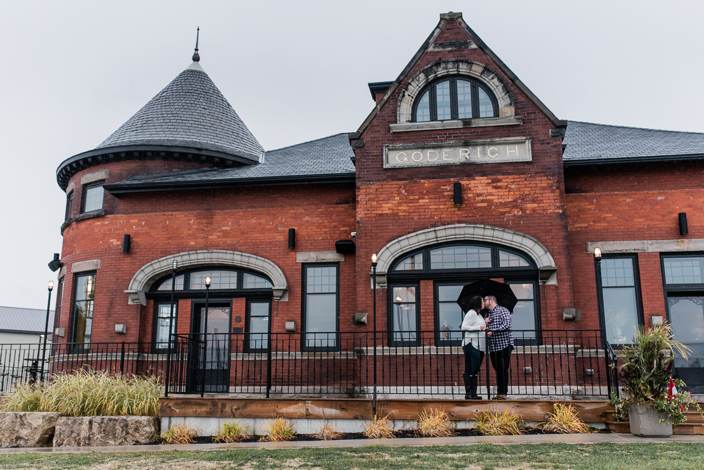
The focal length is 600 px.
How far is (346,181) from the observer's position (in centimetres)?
1446

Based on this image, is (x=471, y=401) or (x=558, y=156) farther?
(x=558, y=156)

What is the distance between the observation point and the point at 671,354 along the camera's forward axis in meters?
12.2

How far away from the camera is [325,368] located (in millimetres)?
13711

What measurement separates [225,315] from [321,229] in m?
3.18

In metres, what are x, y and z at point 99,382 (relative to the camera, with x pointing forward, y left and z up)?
(10.59, 4.49, -2.62)

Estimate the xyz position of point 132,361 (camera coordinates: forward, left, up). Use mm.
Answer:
(14359, 5278, -3055)

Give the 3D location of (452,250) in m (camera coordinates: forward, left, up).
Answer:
(12.75, -2.15, -0.33)

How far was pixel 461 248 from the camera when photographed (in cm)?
1273

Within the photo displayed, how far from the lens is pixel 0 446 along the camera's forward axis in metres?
9.93

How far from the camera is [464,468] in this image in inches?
255

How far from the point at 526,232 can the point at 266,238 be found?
6.19 metres

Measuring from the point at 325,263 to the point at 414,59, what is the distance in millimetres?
5188

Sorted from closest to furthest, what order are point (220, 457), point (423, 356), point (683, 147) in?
point (220, 457) < point (423, 356) < point (683, 147)

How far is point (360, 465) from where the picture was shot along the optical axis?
22.0 ft

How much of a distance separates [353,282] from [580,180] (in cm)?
576

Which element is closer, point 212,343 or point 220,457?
point 220,457

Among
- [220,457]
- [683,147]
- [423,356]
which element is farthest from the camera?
[683,147]

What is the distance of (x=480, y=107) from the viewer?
13.2 m

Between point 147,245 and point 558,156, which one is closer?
point 558,156

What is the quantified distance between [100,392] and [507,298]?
7524mm

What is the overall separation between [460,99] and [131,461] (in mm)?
9762

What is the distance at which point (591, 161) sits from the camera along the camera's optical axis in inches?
526
